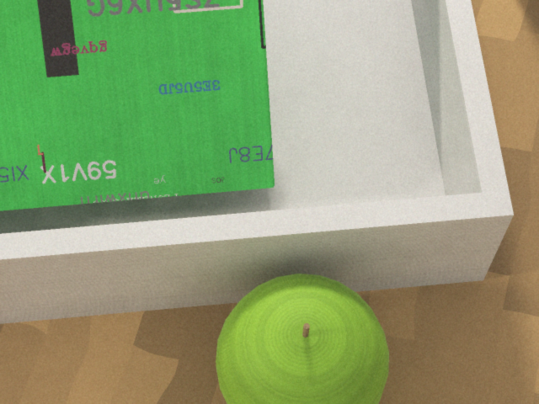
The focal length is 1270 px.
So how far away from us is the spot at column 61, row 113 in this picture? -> 54.2 cm
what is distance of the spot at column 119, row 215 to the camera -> 60.2 cm
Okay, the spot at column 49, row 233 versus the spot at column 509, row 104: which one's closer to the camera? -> The spot at column 49, row 233
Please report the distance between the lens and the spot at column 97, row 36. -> 53.2 cm
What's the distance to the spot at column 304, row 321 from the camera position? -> 51.2 cm
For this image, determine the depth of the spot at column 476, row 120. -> 54.5 cm
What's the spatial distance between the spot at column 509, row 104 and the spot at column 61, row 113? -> 22.9 cm
